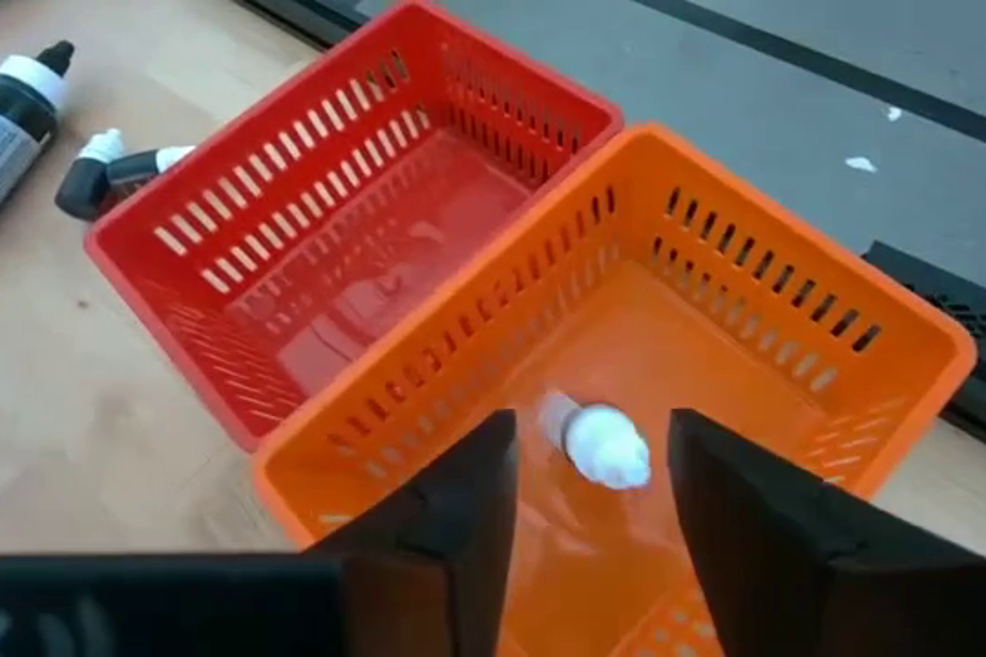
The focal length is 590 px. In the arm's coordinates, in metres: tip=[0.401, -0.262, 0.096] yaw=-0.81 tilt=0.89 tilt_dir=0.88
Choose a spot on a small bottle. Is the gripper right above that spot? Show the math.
Small bottle: at (590, 431)
Where the gripper would land: (609, 530)
Gap right in the image ≈ -0.003 m
Gap up in the image ≈ 0.023 m
Image right, in the arm's axes = (cos(yaw), sin(yaw)) = (cos(-0.81), sin(-0.81)) = (0.689, -0.724)
Image up, in the arm's axes = (-sin(yaw), cos(yaw)) = (0.724, 0.689)
Move = gap right × image right + gap up × image up = -0.003 × (0.689, -0.724) + 0.023 × (0.724, 0.689) = (0.015, 0.018) m
Target = tip + move = (0.401, -0.262) + (0.015, 0.018) = (0.416, -0.244) m
Length of the move = √(0.015² + 0.018²) = 0.023 m
Lined up (within 0.02 m)? 0.023 ≥ 0.02, so no
